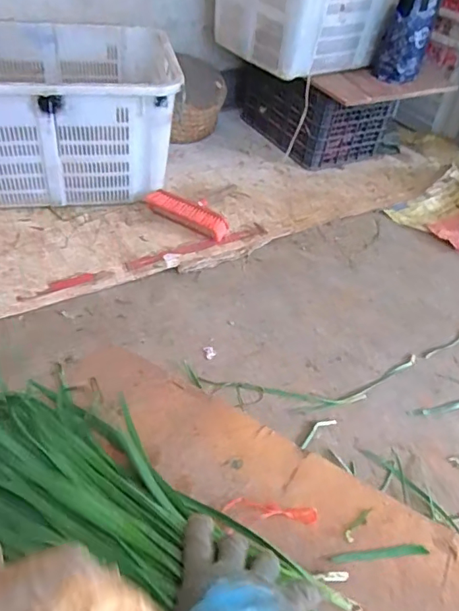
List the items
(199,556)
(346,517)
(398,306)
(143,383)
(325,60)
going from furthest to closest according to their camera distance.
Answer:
(325,60), (398,306), (143,383), (346,517), (199,556)

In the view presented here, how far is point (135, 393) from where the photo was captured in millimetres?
557

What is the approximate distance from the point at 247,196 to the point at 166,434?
3.582ft

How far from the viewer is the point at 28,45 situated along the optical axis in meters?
1.410

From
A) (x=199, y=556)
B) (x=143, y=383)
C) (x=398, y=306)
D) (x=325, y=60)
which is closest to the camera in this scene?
(x=199, y=556)

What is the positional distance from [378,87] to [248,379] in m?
1.114

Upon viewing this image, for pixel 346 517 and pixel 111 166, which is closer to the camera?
pixel 346 517

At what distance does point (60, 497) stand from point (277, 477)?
214mm

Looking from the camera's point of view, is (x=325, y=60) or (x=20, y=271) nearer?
(x=20, y=271)

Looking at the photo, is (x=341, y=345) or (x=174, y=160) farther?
(x=174, y=160)

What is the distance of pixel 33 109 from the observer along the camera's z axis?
3.681 feet

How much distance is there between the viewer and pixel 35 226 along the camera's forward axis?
4.229 feet

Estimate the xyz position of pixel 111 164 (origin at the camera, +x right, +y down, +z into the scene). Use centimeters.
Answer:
(-31.7, -37.6, 129.0)

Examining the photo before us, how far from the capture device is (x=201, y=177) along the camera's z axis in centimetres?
155.9

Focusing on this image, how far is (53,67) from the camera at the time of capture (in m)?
1.470

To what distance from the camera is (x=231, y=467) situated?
1.674ft

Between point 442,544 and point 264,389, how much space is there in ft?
1.769

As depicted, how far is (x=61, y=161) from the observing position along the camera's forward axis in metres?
1.242

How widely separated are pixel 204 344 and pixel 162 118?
59.7 centimetres

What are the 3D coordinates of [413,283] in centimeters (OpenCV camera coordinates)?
(47.2, -5.8, 132.2)

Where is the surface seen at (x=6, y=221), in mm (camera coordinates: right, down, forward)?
(-597, -226, 1282)

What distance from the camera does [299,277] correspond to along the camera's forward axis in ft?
4.208

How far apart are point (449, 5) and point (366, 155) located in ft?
1.949
